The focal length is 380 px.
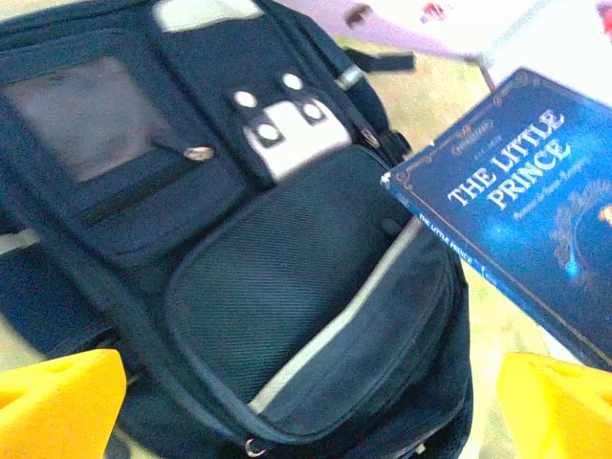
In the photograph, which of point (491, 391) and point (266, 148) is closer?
point (266, 148)

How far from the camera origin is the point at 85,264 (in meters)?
0.231

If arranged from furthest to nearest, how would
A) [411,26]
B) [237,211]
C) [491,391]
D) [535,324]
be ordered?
[411,26] → [535,324] → [491,391] → [237,211]

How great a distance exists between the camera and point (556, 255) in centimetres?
23.1

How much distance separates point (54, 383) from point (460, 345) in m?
0.317

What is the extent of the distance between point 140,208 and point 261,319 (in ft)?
0.366

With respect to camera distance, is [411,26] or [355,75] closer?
[355,75]

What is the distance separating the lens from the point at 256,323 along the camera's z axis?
254 millimetres

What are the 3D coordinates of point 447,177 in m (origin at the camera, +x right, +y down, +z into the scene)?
(0.102, -0.037, 0.270)

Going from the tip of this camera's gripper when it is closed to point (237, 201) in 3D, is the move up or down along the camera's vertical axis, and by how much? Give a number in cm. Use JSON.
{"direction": "up", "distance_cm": 5.1}

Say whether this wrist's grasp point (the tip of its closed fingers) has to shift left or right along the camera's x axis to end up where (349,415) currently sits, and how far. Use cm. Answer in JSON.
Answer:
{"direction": "right", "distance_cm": 2.9}

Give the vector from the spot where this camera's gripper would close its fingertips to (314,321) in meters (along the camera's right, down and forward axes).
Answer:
(0.005, 0.037, 0.178)

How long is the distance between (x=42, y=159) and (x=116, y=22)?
0.130 m

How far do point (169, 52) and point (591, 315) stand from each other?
34.3 centimetres

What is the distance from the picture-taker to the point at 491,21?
627mm

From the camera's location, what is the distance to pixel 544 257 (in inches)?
9.13

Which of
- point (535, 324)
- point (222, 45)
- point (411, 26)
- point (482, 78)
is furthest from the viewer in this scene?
point (482, 78)

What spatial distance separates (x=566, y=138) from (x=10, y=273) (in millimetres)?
374

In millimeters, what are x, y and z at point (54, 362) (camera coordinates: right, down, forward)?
(-56, 30, 83)

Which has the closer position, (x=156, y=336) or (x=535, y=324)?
(x=156, y=336)

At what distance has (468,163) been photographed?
0.890 feet

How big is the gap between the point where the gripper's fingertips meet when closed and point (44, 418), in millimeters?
56

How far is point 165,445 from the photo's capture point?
0.231 m

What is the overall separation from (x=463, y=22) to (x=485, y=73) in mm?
125

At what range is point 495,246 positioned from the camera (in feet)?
0.794

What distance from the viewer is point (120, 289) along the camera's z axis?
0.235m

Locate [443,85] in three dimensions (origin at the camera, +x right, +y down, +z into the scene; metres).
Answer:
(0.223, -0.233, 0.606)
